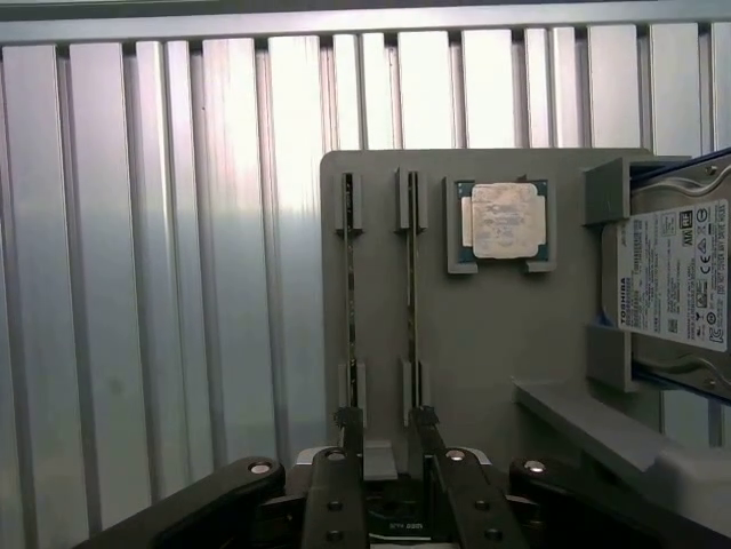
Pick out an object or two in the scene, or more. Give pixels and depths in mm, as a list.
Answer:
- long thin green memory stick [412, 287]: 262 mm
- flat grey plastic tray [491, 343]: 271 mm

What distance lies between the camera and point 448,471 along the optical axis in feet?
0.32

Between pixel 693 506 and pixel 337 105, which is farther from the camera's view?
pixel 337 105

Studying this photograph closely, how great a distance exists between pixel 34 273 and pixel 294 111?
186mm

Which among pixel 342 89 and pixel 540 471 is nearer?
pixel 540 471

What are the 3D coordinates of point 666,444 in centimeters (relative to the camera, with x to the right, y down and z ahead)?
(11.5, 6.3, 17.0)

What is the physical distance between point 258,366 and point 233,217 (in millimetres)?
92

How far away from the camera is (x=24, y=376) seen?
0.27 meters

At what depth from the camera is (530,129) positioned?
0.912 feet

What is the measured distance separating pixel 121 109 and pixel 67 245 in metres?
0.09

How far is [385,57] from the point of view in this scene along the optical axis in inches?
10.86

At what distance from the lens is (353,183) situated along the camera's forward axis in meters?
0.24

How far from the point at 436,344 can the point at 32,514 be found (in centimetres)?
26.8

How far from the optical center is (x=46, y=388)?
0.27 meters

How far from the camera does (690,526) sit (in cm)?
7.8

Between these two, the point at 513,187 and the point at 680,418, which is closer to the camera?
the point at 513,187

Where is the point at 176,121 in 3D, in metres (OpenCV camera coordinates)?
(-0.114, -0.097, 0.272)

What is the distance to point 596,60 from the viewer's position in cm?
27.9
